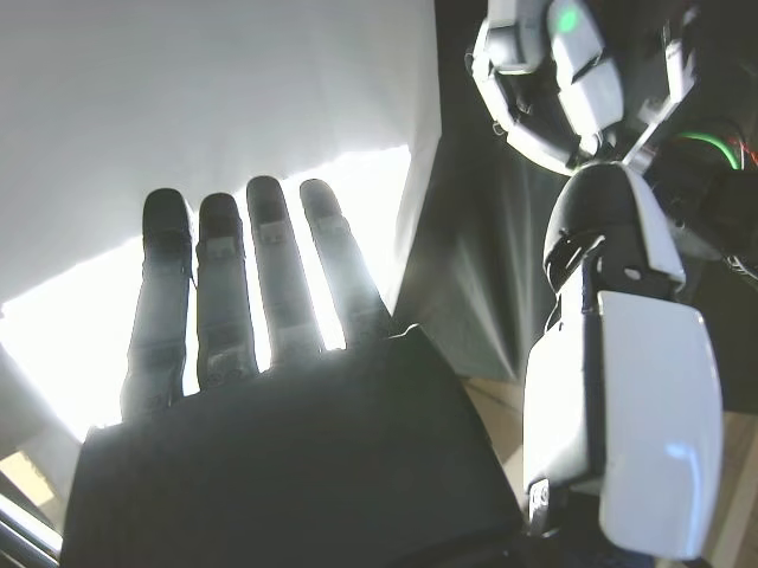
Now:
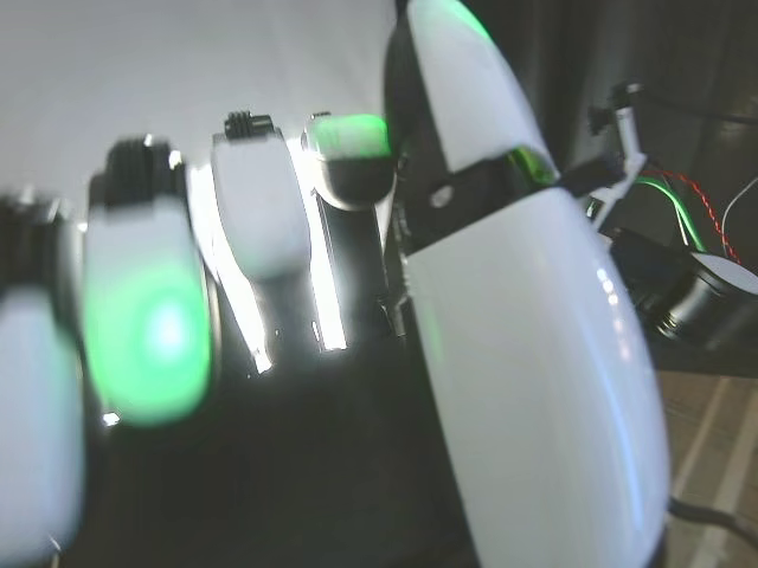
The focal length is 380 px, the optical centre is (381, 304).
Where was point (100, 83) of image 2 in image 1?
[126, 109]
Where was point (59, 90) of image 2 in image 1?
[81, 116]
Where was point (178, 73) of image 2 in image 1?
[211, 99]
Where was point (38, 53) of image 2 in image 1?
[60, 76]
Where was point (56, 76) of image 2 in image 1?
[78, 101]
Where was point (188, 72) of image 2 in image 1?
[223, 98]
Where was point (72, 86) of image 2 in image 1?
[96, 113]
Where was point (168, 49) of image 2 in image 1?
[203, 72]
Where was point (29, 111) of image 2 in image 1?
[46, 140]
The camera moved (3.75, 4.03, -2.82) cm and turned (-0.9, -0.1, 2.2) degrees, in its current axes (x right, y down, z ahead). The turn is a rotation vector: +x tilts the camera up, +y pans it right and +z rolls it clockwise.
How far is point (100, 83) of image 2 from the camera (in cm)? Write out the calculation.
Same point in image 1: (126, 109)
Lens distortion: too large to triangulate
Estimated depth ~ 29.0 cm
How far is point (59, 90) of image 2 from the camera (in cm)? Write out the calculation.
Same point in image 1: (81, 116)
Lens distortion: too large to triangulate
Estimated depth ~ 27.4 cm
